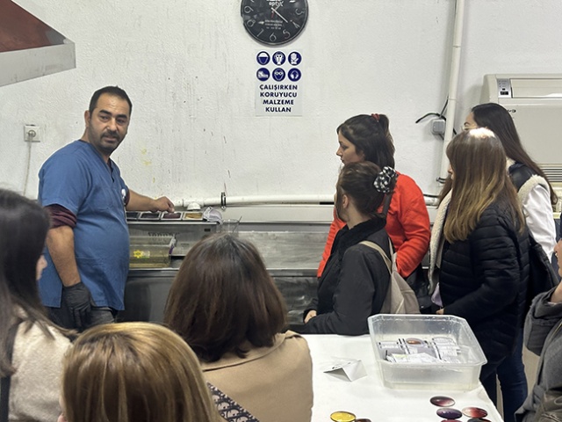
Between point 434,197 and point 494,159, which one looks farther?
point 434,197

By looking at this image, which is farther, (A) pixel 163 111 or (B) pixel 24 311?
(A) pixel 163 111

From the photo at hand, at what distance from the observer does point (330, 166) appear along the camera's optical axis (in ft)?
11.4

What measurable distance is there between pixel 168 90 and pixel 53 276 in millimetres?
1428

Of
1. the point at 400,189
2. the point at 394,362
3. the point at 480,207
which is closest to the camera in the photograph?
the point at 394,362

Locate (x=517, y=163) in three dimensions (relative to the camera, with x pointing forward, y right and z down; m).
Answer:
(2.38, 0.90, -0.18)

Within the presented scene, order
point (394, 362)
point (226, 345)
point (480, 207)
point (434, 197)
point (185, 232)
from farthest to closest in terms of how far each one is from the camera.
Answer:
point (434, 197) > point (185, 232) > point (480, 207) > point (394, 362) > point (226, 345)

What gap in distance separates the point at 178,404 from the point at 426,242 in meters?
1.78

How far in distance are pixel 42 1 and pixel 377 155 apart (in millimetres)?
1929

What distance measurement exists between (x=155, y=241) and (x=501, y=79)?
1949 millimetres

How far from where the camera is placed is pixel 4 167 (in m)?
3.38

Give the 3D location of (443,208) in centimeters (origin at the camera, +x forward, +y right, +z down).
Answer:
(226, 59, -1)

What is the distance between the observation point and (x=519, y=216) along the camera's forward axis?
2037mm

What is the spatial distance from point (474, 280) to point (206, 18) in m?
2.02

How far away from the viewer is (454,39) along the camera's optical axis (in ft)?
10.7

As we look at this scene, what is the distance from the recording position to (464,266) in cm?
206

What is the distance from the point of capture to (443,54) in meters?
3.33

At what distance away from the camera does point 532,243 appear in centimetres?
212

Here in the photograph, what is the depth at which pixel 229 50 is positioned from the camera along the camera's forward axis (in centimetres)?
332

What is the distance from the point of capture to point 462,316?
2.07 m

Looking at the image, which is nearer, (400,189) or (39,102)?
(400,189)

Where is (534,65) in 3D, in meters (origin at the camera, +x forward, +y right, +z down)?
(3.33, 1.35, -0.78)

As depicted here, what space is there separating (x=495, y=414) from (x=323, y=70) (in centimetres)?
219
